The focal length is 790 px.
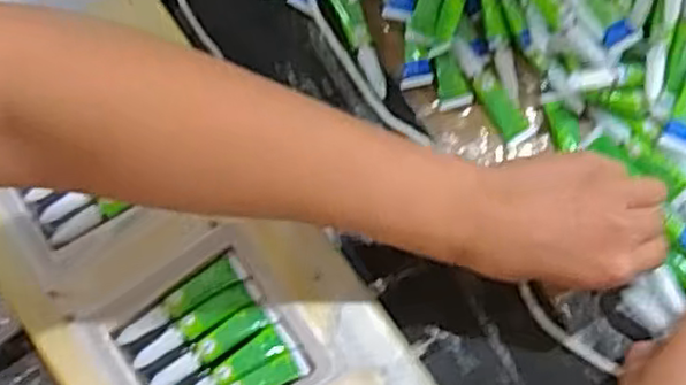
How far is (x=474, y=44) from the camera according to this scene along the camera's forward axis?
509 mm

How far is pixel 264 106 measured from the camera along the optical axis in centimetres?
34.3

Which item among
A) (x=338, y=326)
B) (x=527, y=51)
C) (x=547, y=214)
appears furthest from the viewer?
(x=527, y=51)

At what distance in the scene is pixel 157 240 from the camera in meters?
0.46

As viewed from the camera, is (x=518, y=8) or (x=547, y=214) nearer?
(x=547, y=214)

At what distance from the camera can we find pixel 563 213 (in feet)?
1.29

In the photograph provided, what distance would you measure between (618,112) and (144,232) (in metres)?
0.29

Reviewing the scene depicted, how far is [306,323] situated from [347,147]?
0.415 feet

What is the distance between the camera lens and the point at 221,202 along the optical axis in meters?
0.36

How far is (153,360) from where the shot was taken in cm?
44.2

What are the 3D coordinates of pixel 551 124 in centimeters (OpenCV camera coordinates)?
(13.1, -4.1, 49.8)

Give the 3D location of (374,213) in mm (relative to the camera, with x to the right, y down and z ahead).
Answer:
(15, 10, 372)

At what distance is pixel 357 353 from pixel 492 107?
178 mm

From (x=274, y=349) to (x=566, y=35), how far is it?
25.4 cm

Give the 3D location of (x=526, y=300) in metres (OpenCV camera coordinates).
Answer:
(0.113, 0.067, 0.475)

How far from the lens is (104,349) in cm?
44.1

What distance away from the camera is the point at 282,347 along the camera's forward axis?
1.445ft

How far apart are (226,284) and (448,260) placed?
131 mm

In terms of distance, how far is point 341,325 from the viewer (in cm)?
43.7

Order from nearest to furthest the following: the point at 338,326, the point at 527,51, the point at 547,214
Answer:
the point at 547,214, the point at 338,326, the point at 527,51

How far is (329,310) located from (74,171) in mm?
171

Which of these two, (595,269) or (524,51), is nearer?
(595,269)
